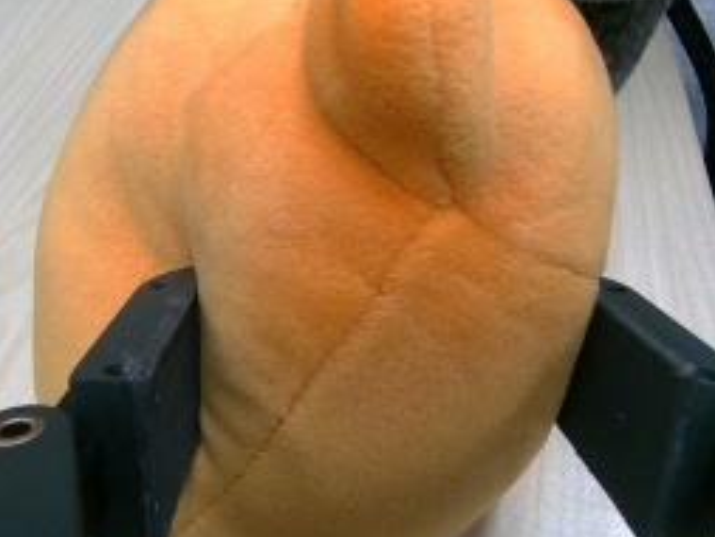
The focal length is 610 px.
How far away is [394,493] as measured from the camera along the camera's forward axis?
83mm

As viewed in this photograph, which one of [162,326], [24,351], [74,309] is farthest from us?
[24,351]

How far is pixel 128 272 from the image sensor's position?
0.308 ft

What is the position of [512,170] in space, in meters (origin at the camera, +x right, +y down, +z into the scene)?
(0.018, -0.012, 0.074)

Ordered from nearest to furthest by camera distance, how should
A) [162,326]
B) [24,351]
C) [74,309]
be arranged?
[162,326], [74,309], [24,351]

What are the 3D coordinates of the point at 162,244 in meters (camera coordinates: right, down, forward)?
(-0.030, -0.004, 0.092)

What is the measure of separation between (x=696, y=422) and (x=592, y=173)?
0.032 metres

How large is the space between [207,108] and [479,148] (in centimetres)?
3.6

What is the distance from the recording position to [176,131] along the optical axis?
86mm

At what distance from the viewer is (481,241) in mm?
75

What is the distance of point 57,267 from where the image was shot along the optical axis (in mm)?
99

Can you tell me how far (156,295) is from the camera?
8.3 centimetres

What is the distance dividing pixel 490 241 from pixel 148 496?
49mm

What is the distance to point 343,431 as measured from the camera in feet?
0.261

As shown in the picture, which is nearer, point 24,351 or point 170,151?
point 170,151

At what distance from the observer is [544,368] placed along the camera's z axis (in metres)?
0.083

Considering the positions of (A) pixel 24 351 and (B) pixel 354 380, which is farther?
(A) pixel 24 351

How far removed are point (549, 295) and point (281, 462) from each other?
0.041 m

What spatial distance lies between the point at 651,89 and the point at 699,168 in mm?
48

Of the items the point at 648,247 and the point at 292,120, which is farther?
the point at 648,247

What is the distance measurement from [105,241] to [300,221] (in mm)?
39

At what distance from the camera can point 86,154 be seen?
0.096 m

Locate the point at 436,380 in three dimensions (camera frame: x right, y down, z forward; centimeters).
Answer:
(1.0, 1.4, 7.9)
